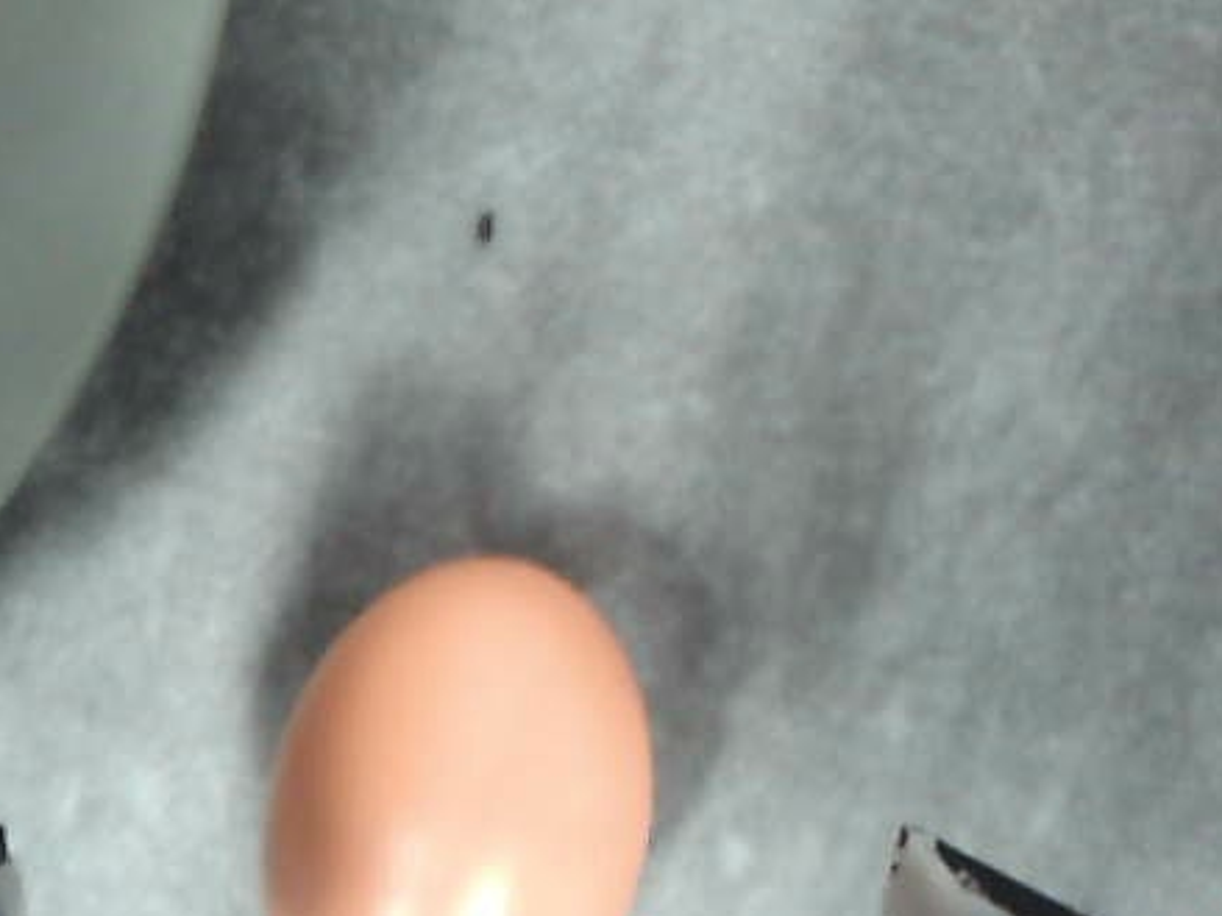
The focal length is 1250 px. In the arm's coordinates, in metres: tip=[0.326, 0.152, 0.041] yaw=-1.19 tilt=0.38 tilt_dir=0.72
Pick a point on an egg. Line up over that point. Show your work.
Egg: pixel (466, 761)
Spot straight below the gripper: (457, 859)
Offset right in the picture ≈ 0.001 m
Offset up in the picture ≈ 0.011 m
Picture right, in the arm's axes = (cos(yaw), sin(yaw)) = (cos(-1.19), sin(-1.19)) = (0.372, -0.928)
Picture up, in the arm's axes = (-sin(yaw), cos(yaw)) = (0.928, 0.372)
Move = offset right × picture right + offset up × picture up = 0.001 × (0.372, -0.928) + 0.011 × (0.928, 0.372) = (0.011, 0.003) m
Goal = tip + move = (0.326, 0.152) + (0.011, 0.003) = (0.337, 0.155) m
Distance to move = √(0.011² + 0.003²) = 0.011 m
Already lined up (within 0.02 m)? 0.011 < 0.02, so yes
